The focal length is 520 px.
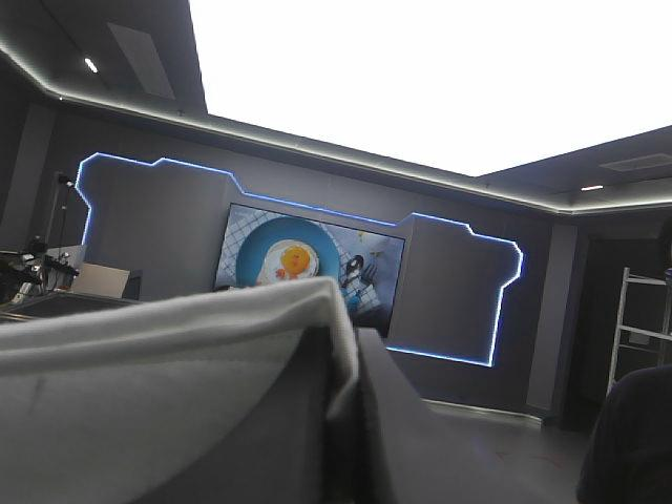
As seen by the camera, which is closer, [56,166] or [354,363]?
[354,363]

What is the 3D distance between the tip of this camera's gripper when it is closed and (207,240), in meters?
5.014

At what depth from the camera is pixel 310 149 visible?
4969 millimetres

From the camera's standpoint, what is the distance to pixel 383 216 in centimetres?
520.0

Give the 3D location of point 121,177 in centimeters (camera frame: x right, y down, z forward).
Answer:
(-201.2, -46.9, 492.2)

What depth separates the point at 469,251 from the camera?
17.301 feet

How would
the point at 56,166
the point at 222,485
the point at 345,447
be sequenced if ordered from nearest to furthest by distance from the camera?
the point at 222,485
the point at 345,447
the point at 56,166

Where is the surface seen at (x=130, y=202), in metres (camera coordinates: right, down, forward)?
(-1.922, -0.241, 4.916)

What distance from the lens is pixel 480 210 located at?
17.612 feet

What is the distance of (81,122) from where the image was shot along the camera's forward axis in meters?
4.894

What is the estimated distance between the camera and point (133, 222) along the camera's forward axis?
193.18 inches

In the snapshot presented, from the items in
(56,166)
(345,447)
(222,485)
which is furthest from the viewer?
(56,166)

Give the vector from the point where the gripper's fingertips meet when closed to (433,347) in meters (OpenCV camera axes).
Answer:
(0.967, 1.142, 4.989)

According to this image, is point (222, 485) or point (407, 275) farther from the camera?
point (407, 275)

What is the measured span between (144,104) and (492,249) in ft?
11.974

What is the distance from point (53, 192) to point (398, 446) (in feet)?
17.694

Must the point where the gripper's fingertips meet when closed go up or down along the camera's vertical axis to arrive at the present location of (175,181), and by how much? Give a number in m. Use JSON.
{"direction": "up", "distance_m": 0.479}

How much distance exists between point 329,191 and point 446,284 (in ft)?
4.910

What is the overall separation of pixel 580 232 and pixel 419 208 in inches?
64.63

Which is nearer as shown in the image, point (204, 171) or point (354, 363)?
point (354, 363)

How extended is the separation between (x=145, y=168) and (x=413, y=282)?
2819mm

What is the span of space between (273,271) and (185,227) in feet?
3.082

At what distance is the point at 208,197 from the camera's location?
5023 millimetres

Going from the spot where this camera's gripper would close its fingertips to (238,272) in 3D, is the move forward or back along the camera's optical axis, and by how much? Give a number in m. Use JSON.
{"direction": "forward", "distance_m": 4.864}

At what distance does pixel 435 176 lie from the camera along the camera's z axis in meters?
5.141

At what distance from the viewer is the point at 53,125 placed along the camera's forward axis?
484.8 cm

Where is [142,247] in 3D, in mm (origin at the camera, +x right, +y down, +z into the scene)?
(-1809, 185, 4899)
